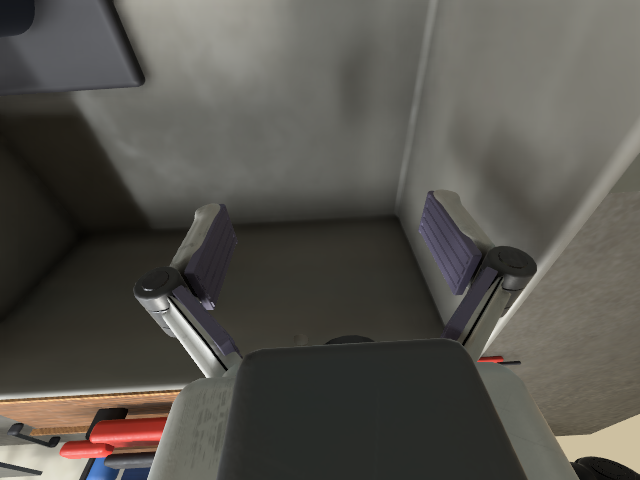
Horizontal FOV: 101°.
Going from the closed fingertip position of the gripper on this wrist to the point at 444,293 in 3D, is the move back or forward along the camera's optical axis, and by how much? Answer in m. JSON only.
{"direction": "forward", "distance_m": 0.064}

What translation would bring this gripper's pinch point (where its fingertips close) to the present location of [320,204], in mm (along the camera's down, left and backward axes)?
(-27, 3, -157)

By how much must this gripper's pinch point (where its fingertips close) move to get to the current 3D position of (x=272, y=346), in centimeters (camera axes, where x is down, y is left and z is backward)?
(9.1, 3.9, -6.2)

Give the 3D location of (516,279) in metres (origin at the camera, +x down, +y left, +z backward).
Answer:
(0.013, -0.064, -0.087)

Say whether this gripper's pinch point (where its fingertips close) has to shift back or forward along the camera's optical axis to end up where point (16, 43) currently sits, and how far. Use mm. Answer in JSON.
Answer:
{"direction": "forward", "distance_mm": 45}

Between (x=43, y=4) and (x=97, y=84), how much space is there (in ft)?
0.15

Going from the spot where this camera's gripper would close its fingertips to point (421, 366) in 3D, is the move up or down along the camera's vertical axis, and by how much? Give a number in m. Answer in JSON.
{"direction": "down", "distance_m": 0.028}

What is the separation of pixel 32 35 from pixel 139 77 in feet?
0.21

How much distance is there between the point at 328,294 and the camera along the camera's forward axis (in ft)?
0.76

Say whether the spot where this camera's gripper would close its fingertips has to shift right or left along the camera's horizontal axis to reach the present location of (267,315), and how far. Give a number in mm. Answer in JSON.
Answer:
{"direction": "left", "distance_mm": 46}

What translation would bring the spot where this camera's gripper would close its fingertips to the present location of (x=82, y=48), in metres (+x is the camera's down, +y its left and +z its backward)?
(-0.120, 0.167, -0.048)

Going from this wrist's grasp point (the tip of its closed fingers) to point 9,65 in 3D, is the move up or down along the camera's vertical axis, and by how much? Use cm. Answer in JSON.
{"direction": "up", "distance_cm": 11.1}

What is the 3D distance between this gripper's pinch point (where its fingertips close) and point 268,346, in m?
0.12

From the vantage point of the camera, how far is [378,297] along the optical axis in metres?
0.23

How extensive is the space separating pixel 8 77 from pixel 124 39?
0.305ft

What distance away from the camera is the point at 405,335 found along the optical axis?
0.20 meters

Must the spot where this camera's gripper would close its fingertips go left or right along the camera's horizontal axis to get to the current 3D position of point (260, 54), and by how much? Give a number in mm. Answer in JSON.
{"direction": "left", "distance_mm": 48}

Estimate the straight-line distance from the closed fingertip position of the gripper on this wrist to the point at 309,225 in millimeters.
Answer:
168

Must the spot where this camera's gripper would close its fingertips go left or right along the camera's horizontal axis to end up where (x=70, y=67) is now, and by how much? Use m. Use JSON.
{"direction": "left", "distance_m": 0.181}

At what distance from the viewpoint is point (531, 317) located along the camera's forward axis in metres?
2.10
